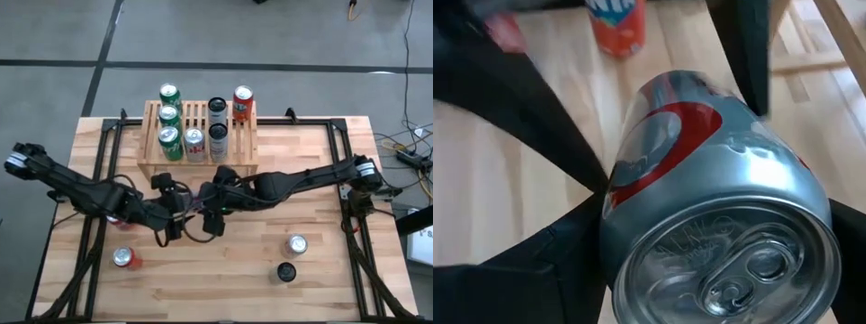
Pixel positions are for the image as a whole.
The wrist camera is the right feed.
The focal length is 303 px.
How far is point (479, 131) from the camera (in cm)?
32.9
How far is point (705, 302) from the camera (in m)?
0.078
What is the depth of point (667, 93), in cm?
10.6
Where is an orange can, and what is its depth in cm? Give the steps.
Position in the image: (617, 17)
Edge pixels: (591, 23), (645, 23)
Size in the image = 645 - 591 = 54 px
Actual size: about 6.2 cm
Distance = focal length * actual size / size in the image = 303 * 6.2 / 54 = 34.8 cm
